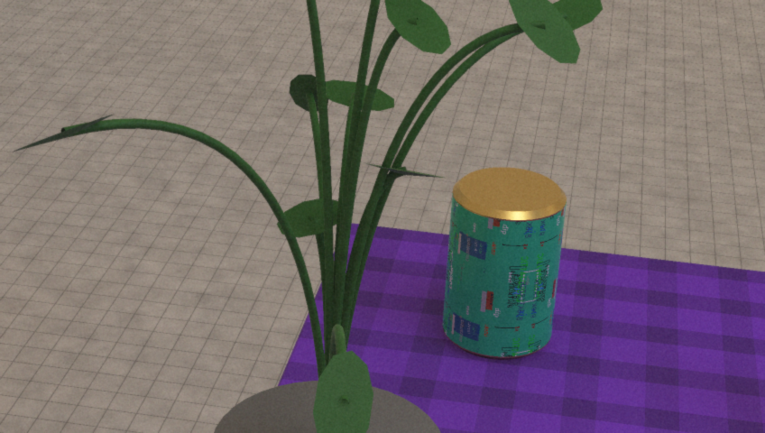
Measured point to point, the spot at (191,57) and the can at pixel (502,262) are 2978mm apart.
The distance of the spot at (232,354) from the spot at (367,423) is about 2078mm.
The z-distance from the camera to the spot at (530,290) is 971mm.
Between the spot at (202,114) and the spot at (421,395), the distance is 2634mm.
